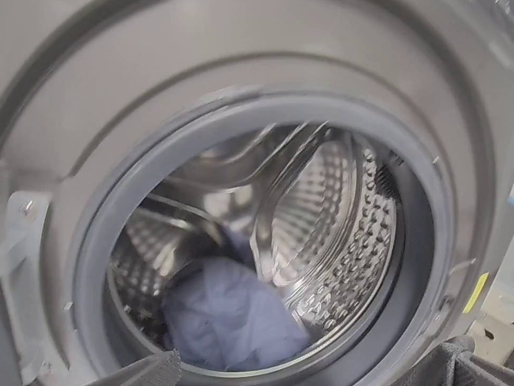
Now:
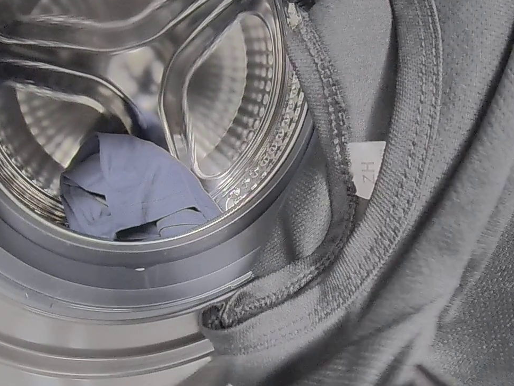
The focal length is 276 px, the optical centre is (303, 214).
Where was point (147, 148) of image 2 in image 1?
[246, 279]
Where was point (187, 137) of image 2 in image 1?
[272, 251]
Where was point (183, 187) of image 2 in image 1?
[279, 319]
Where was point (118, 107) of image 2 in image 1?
[211, 229]
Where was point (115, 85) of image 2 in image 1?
[211, 214]
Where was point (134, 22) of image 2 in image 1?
[231, 159]
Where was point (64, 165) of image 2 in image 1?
[162, 273]
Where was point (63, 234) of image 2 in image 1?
[191, 371]
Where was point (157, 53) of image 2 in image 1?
[252, 187]
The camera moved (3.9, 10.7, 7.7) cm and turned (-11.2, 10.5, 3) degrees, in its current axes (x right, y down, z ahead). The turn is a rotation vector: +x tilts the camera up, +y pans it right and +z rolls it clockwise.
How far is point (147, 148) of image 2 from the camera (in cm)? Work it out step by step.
Same point in image 1: (246, 279)
Lens distortion: too large to triangulate
Estimated depth ≈ 32.3 cm
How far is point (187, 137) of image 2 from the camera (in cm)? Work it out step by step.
Same point in image 1: (272, 251)
Lens distortion: too large to triangulate
Estimated depth ≈ 42.6 cm
